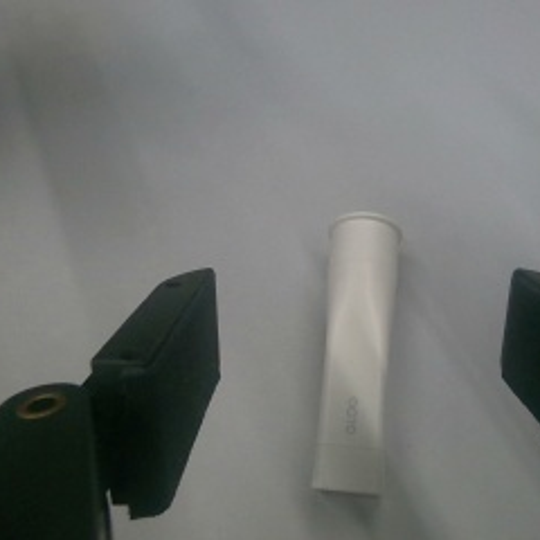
**I'd like the real length of the white plastic tube seen at (365, 235), please. A rough figure will do.**
3 in

**Compute the depth of the white plastic tube seen at (365, 235) in camera coordinates.
a. 7 in
b. 4 in
c. 19 in
d. 11 in**
a.

**Is the white plastic tube seen at (365, 235) small enough across to fit a 1.8 in opening?
a. No
b. Yes**
b.

